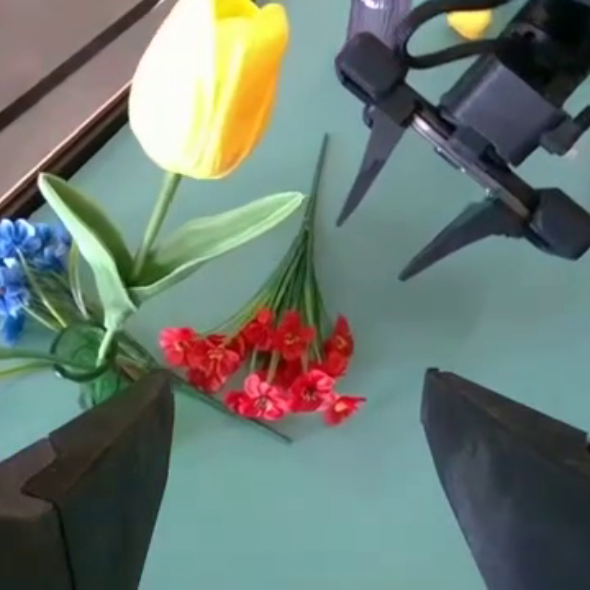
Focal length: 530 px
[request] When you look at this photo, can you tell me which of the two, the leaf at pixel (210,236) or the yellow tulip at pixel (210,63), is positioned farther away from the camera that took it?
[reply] The leaf is more distant.
